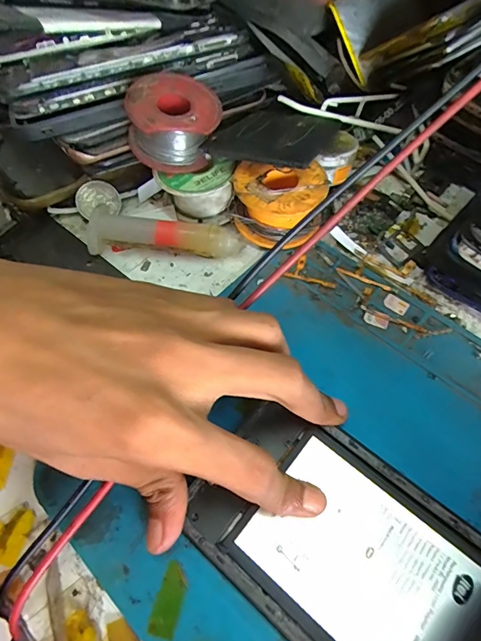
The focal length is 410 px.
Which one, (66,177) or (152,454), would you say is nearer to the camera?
(152,454)

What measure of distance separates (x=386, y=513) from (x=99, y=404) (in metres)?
0.120

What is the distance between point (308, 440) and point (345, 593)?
5.6 cm

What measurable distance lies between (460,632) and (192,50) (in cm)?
30.6

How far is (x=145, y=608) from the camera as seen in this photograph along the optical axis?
0.507ft

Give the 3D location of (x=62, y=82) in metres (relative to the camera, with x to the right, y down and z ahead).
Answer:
(-0.100, -0.133, 0.228)

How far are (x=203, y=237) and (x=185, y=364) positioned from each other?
0.382 feet

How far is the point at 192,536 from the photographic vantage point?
0.159 metres

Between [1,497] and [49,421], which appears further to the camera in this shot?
[1,497]

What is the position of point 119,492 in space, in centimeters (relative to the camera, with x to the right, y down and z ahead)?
(-5.2, 7.3, 17.4)

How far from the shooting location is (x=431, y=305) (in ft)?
0.731

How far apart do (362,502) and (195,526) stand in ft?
0.222

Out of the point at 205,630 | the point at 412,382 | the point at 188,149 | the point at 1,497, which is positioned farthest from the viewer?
the point at 188,149

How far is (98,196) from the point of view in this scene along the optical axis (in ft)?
0.844

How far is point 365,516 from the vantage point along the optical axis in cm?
16.2

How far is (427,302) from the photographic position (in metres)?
0.225

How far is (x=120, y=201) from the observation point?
26.5 centimetres

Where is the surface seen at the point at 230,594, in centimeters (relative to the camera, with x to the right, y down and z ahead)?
(-0.4, 10.4, 15.5)

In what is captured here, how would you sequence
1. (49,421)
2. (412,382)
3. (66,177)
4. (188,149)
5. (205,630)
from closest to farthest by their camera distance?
(49,421) → (205,630) → (412,382) → (188,149) → (66,177)

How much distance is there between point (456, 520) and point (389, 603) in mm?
41

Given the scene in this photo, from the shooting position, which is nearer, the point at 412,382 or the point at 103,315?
the point at 103,315

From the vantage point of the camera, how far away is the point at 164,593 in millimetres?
157

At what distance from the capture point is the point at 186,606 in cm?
15.3
